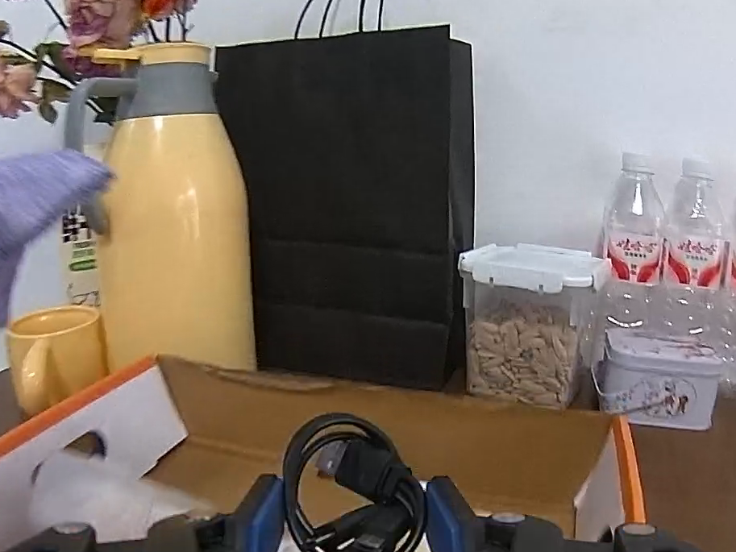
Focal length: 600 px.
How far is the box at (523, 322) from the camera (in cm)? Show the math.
Actual size: about 10.7 cm
Edge pixels: (466, 316), (590, 331)
Apparent size = sqrt((590 - 466)^2 + (331 - 316)^2) = 125 px
Depth = focal length * actual size / apparent size = 600 * 10.7 / 125 = 51.4 cm
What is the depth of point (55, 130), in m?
0.770
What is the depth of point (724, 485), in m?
0.373
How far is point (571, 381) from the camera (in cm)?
48.6
